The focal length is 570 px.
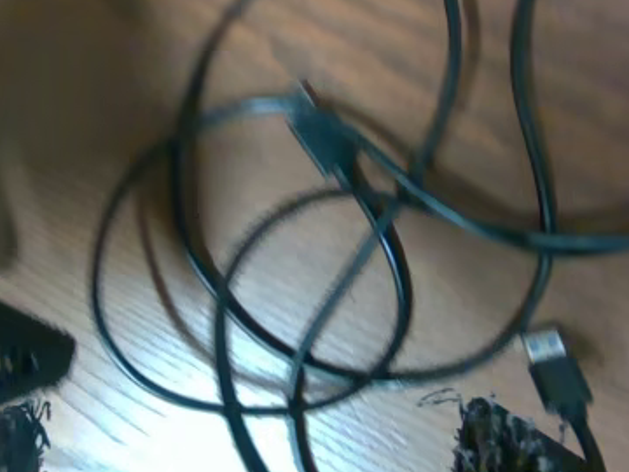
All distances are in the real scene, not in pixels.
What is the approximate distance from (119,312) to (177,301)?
29mm

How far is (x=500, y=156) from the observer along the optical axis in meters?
0.23

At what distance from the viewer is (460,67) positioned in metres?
0.23

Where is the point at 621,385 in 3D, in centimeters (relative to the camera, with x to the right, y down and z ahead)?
(10.7, 5.3, 21.4)

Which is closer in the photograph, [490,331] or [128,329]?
[490,331]

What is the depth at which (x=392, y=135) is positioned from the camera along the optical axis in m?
0.23

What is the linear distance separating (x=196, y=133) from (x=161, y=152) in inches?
0.72

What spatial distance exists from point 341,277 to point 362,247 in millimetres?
15

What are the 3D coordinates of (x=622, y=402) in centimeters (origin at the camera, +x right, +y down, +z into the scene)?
(10.7, 5.9, 21.3)

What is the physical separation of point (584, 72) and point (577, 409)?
12.0 centimetres

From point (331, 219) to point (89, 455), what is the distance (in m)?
0.15

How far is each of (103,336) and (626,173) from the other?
21.8 cm

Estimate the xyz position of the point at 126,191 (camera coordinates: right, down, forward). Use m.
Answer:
(-0.085, -0.020, 0.250)

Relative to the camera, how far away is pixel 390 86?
23.2 centimetres

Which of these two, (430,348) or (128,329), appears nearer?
(430,348)

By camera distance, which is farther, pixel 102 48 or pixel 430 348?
pixel 102 48

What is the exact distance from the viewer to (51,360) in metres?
0.17

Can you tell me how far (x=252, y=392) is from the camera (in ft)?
0.77

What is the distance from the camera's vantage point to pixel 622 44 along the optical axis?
22.0 cm

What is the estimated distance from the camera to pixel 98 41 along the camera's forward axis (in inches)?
10.07

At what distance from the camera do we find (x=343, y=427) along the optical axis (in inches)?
9.01
